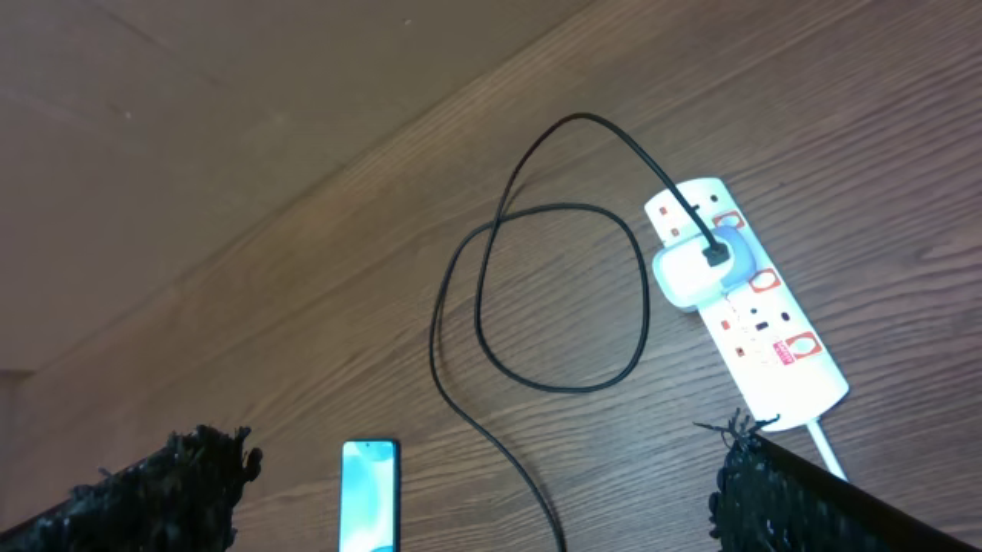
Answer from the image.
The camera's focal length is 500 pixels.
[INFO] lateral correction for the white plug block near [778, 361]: right by 0.211 m
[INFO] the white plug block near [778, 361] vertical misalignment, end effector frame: down by 0.136 m
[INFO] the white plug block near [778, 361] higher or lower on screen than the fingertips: higher
